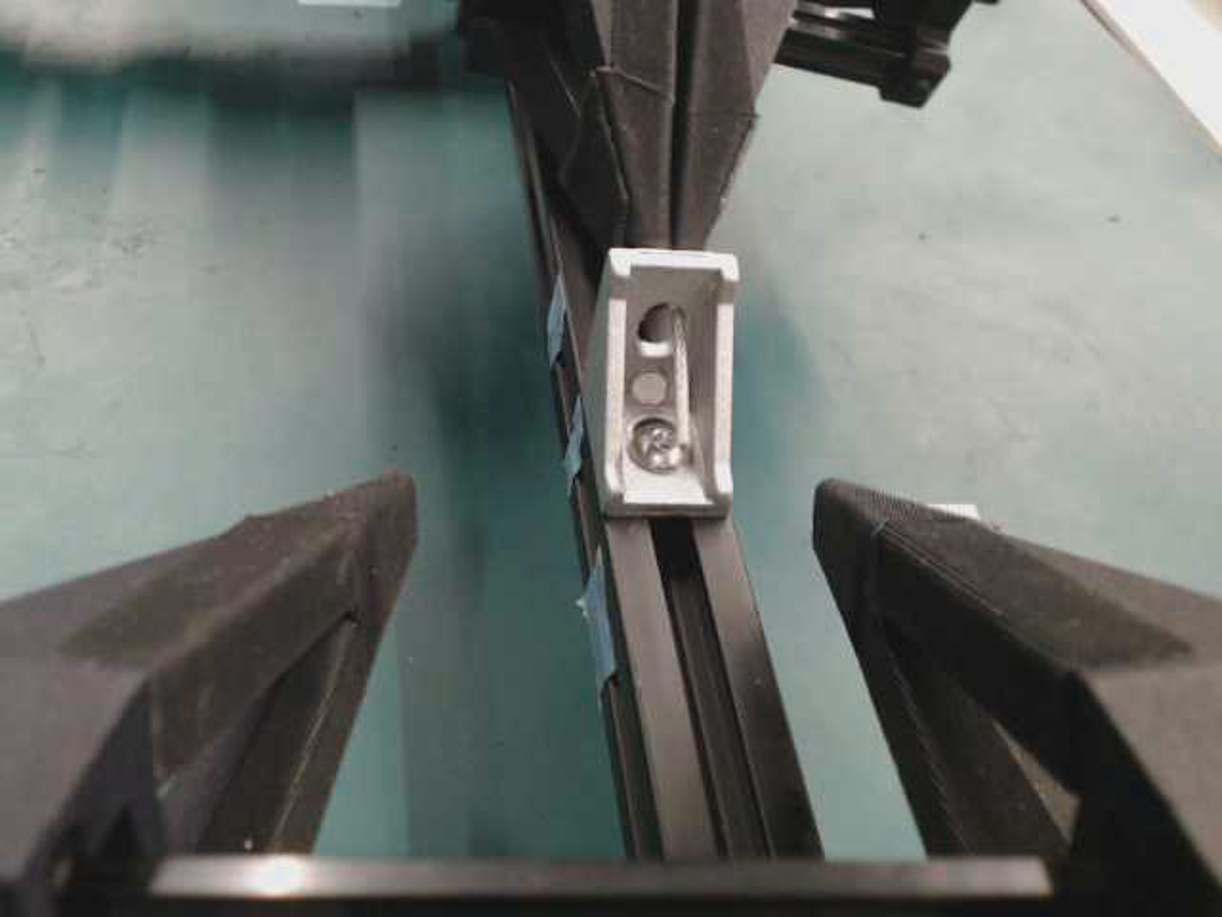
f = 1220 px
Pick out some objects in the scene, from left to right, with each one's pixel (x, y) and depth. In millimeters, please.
1. blue tape piece: [558, 304]; 211 mm
2. blue tape piece: [573, 453]; 195 mm
3. blue tape piece: [592, 604]; 177 mm
4. silver metal corner bracket: [657, 384]; 183 mm
5. metal screw: [657, 447]; 177 mm
6. black aluminum extrusion rail: [707, 765]; 147 mm

